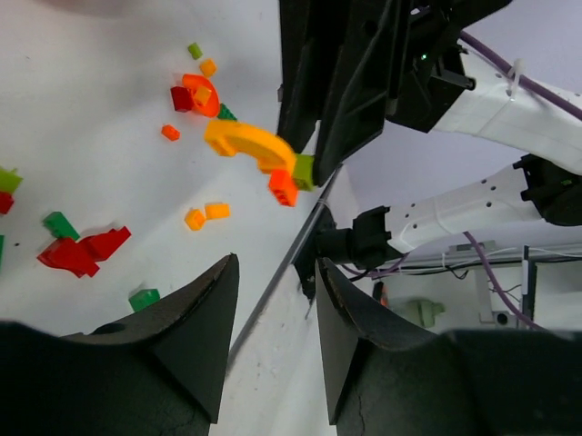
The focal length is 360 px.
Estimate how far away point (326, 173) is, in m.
0.176
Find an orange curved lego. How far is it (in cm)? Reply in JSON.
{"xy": [229, 138], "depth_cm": 14.4}
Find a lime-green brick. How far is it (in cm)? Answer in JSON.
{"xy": [304, 165], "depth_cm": 16.7}
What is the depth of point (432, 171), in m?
0.794
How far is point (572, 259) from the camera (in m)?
0.749
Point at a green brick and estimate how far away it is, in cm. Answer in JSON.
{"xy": [148, 295], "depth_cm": 29.1}
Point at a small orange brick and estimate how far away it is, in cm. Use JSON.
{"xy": [170, 132], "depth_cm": 35.1}
